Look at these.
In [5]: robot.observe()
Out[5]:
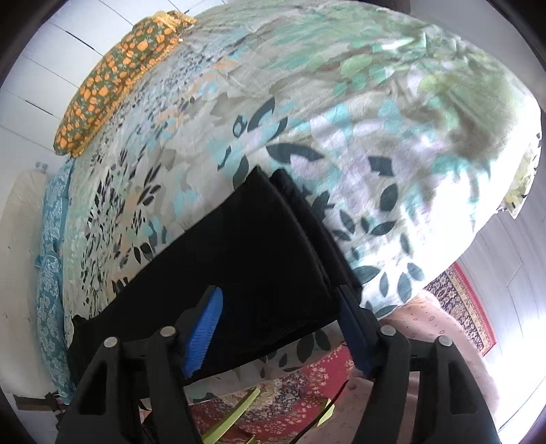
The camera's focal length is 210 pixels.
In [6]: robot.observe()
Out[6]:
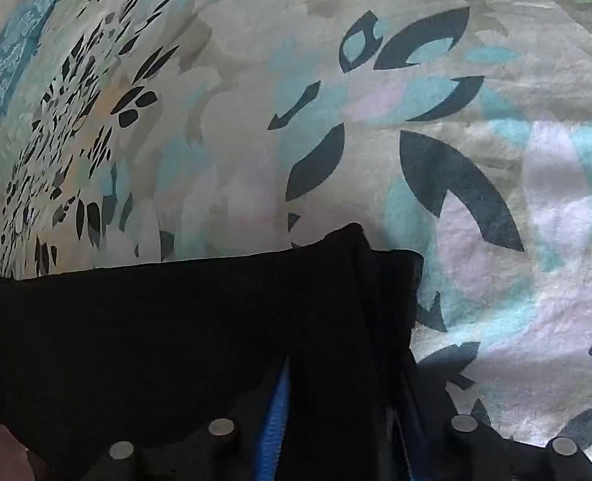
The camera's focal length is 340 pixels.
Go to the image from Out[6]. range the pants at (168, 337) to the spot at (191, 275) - 3.2 centimeters.
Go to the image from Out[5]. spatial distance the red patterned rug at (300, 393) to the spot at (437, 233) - 63.8 centimeters.
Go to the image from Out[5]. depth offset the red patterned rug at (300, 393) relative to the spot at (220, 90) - 22.5 centimeters.
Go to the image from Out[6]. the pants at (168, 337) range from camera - 15.0 centimeters.
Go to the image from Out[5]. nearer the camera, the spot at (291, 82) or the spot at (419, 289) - The spot at (419, 289).
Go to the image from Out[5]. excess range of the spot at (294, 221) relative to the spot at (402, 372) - 10.6 centimeters.
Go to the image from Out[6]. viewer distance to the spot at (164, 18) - 27.1 centimeters.
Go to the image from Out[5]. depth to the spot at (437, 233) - 12.9 centimeters.
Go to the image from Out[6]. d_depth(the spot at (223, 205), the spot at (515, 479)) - 11.3 centimeters.
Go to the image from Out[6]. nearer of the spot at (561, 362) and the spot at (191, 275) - The spot at (561, 362).
